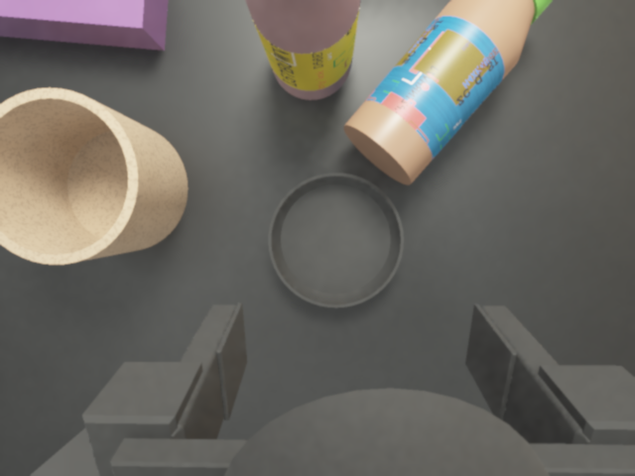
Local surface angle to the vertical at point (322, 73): 0°
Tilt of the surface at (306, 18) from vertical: 26°
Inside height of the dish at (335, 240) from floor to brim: 1.0 cm
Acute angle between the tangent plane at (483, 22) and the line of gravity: 84°
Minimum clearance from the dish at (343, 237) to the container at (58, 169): 5.2 cm
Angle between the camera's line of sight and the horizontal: 86°
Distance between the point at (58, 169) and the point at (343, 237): 16.1 cm
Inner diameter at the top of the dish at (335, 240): 6.8 cm
